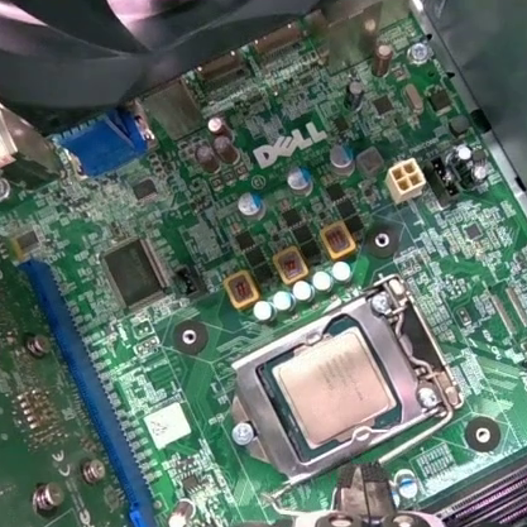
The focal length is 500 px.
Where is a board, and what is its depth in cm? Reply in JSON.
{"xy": [470, 259], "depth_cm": 17.8}
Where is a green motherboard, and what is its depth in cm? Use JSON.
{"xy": [147, 244], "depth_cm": 17.8}
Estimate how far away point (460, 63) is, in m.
0.188
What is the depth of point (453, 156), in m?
0.175
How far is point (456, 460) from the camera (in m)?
0.171
